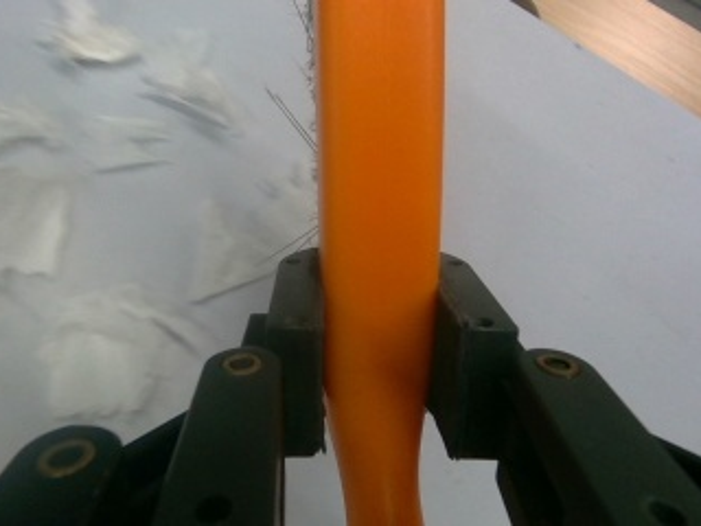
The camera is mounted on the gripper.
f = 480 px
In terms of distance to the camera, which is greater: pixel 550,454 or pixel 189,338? Pixel 189,338.
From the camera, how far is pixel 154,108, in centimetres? About 22.4cm.
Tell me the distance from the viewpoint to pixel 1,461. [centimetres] About 16.5cm.
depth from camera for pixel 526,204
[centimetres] About 23.9cm.
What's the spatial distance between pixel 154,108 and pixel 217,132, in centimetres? About 3.3cm.
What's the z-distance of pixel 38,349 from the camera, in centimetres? About 17.9cm.
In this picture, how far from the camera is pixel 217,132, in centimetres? About 22.5cm.
